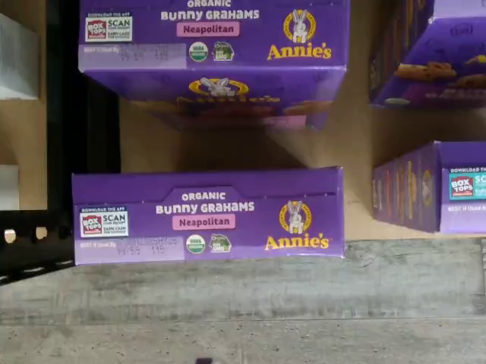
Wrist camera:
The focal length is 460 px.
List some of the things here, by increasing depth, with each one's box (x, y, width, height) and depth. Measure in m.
- purple cracker box: [373, 142, 113, 92], 0.220 m
- purple cracker box: [73, 167, 272, 98], 0.231 m
- purple cracker box: [78, 0, 272, 127], 0.231 m
- purple cracker box: [370, 0, 116, 108], 0.277 m
- white box: [0, 14, 39, 86], 0.425 m
- white box: [0, 165, 20, 46], 0.439 m

